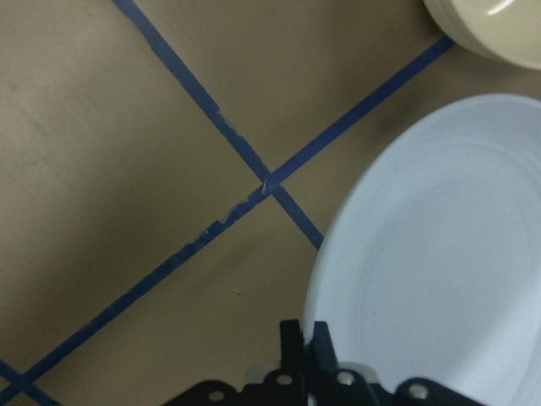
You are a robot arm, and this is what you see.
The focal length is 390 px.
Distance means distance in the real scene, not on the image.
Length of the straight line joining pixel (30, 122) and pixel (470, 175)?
25.9 centimetres.
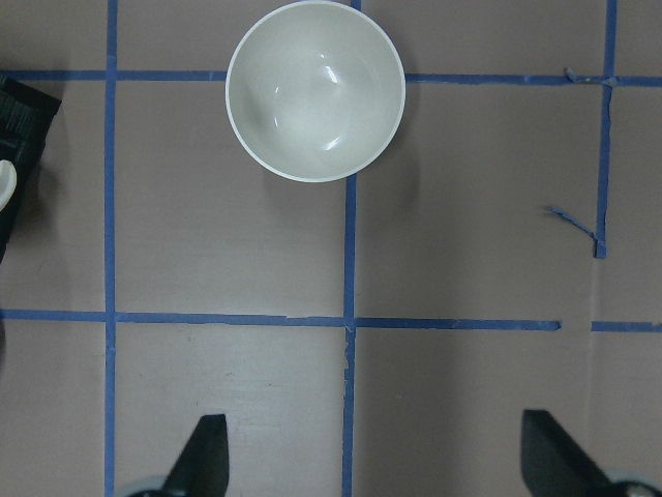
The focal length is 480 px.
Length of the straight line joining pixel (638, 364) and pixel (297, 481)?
35.9 centimetres.
